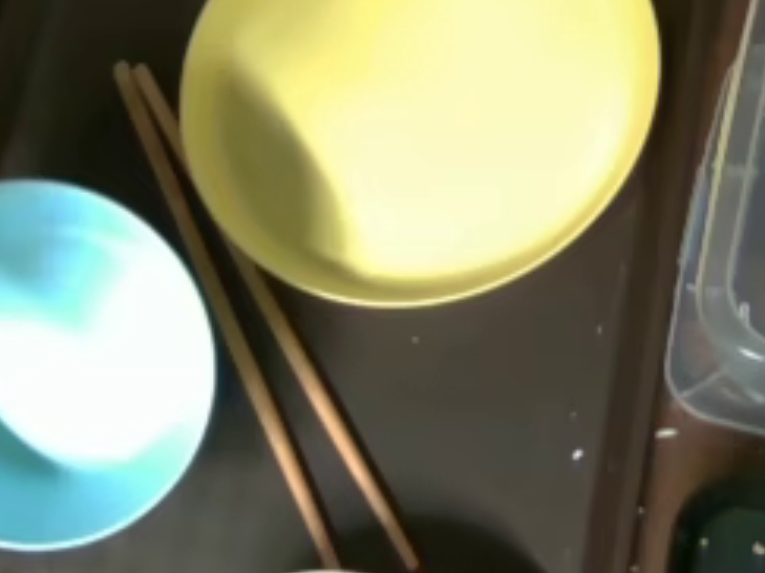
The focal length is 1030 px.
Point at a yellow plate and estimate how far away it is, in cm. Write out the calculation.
Position in the image: (423, 48)
Edge pixels: (184, 85), (656, 85)
Size in pixels = 656 - 184 = 472 px
Physical size: about 18.4 cm
Depth = focal length * physical size / size in pixels = 1030 * 18.4 / 472 = 40.2 cm
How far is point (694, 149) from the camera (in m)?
0.371
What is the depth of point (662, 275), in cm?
36.3
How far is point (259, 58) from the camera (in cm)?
42.9
